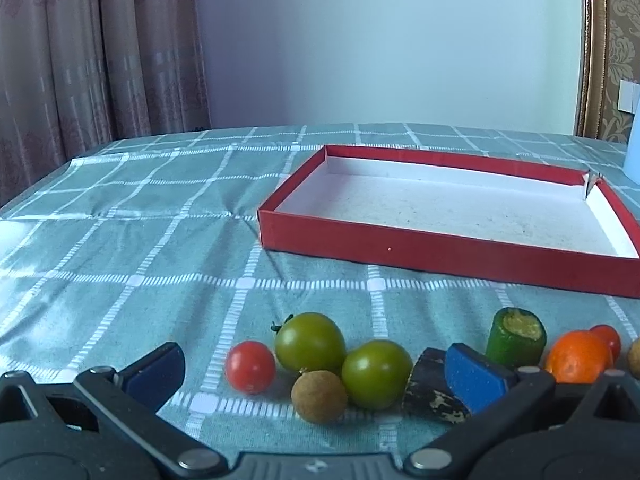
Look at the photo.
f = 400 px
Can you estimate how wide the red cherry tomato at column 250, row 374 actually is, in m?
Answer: 0.025 m
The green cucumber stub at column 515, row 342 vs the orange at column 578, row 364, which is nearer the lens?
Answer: the orange
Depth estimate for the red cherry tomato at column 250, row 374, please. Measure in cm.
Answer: 18.4 cm
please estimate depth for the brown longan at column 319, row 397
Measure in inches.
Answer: 6.5 in
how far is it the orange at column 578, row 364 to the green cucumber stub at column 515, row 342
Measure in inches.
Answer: 1.5 in
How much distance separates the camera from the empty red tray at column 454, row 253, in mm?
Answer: 260 mm
